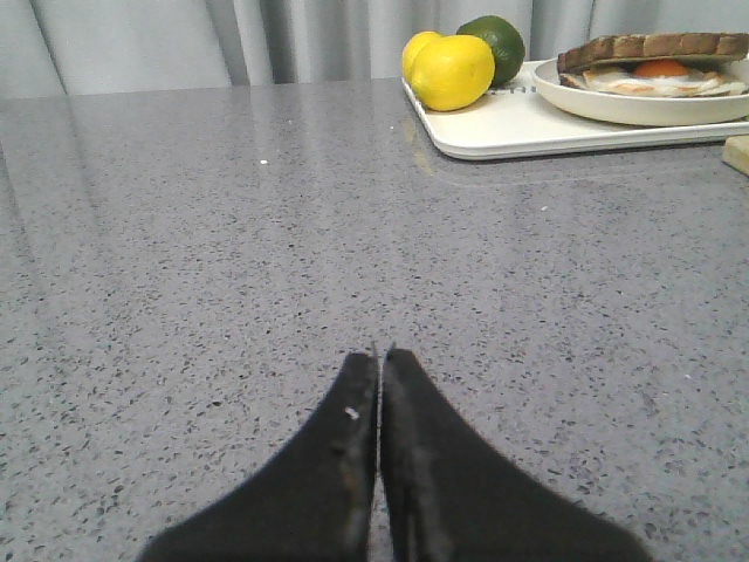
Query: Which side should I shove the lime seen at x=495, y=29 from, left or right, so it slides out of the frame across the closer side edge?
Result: Left.
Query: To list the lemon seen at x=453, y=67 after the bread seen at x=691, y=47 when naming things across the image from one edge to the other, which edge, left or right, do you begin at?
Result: Right.
